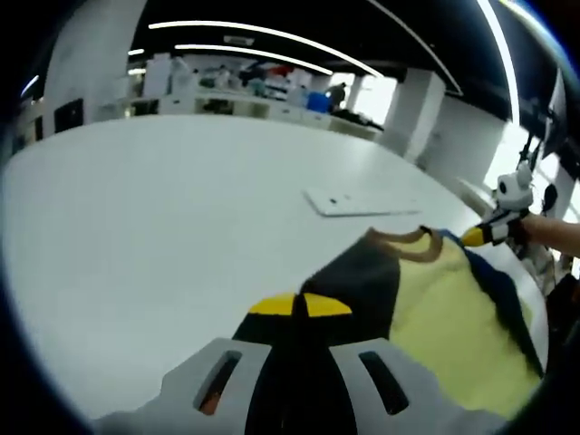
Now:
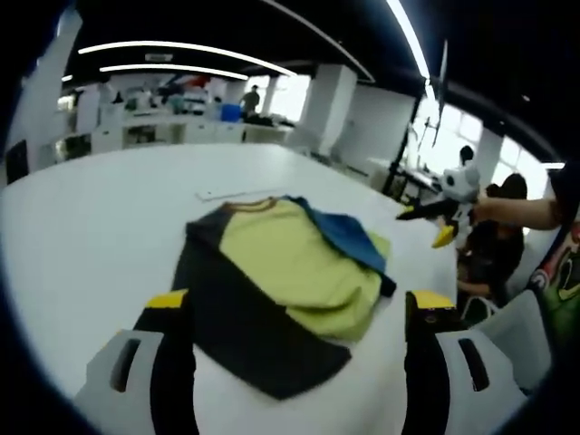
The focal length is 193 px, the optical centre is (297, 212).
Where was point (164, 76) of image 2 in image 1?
[244, 61]
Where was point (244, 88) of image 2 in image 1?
[327, 83]
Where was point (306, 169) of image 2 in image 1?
[427, 184]
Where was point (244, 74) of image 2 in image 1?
[328, 69]
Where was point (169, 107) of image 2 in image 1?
[250, 90]
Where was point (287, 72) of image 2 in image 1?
[374, 72]
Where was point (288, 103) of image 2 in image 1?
[373, 104]
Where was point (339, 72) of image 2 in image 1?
[429, 79]
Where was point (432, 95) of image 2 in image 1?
[518, 119]
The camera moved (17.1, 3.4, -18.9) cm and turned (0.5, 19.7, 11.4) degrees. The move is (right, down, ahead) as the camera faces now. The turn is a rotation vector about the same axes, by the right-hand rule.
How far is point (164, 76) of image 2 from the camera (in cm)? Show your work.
Match in image 1: (244, 61)
Lens distortion: too large to triangulate
Depth ~ 350.8 cm
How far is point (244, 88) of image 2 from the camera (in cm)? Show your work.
Match in image 1: (327, 83)
Lens distortion: too large to triangulate
Depth ~ 543.1 cm
